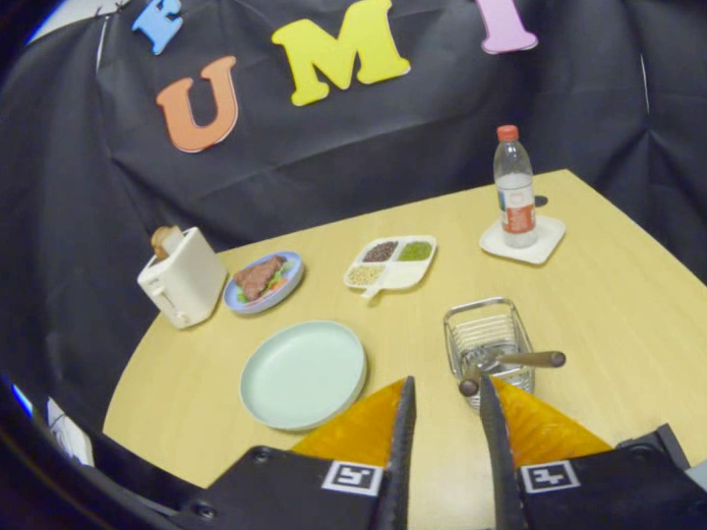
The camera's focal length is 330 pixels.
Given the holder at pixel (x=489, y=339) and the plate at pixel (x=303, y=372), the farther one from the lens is the plate.
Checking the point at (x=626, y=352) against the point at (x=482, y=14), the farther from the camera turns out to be the point at (x=482, y=14).
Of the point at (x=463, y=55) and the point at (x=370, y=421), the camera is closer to the point at (x=370, y=421).
